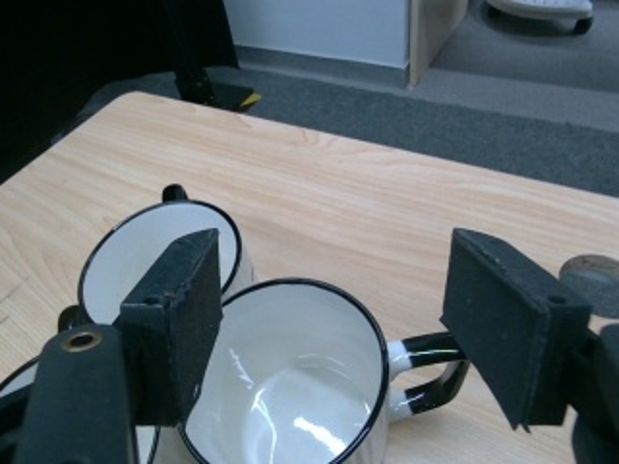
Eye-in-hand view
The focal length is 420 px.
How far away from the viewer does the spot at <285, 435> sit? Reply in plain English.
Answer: The range from the camera to the spot at <285, 435> is 236 mm.
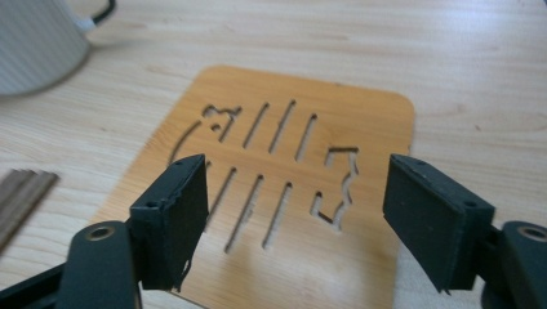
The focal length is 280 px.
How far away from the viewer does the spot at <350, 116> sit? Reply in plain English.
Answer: The range from the camera to the spot at <350, 116> is 162 mm.
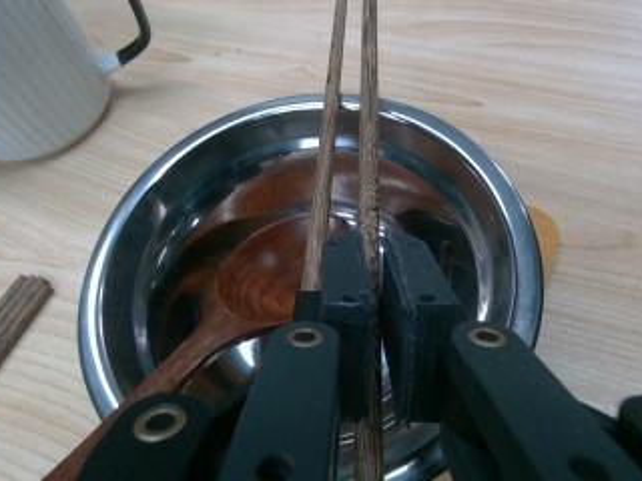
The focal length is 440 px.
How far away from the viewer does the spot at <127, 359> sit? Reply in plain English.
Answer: The range from the camera to the spot at <127, 359> is 128 mm.
